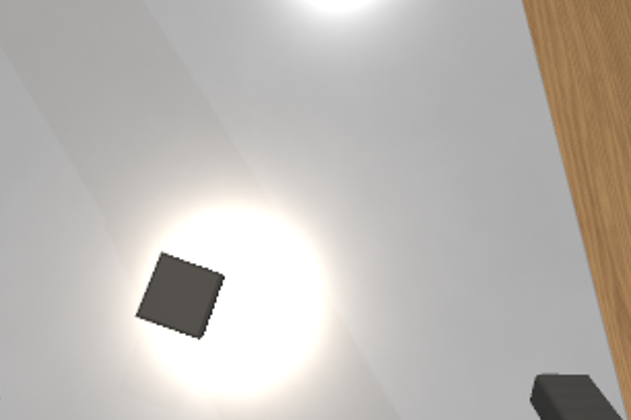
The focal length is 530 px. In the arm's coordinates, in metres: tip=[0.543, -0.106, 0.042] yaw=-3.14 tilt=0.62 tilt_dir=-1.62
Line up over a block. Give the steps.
Block: at (180, 295)
Going straight down, the gripper lands at: (253, 337)
Gap right in the image: about -0.029 m
Gap up in the image: about 0.017 m
Image right, in the arm's axes = (cos(yaw), sin(yaw)) = (cos(-3.14), sin(-3.14)) = (-1.000, -0.002)
Image up, in the arm's axes = (-sin(yaw), cos(yaw)) = (0.002, -1.000)
Move = gap right * image right + gap up * image up = -0.029 * (-1.000, -0.002) + 0.017 * (0.002, -1.000) = (0.029, -0.017) m
Target = tip + move = (0.543, -0.106) + (0.029, -0.017) = (0.572, -0.123) m
Length of the move = sqrt(0.029^2 + (-0.017)^2) = 0.034 m
Lined up to begin with (within 0.02 m)? 0.034 >= 0.02, so no
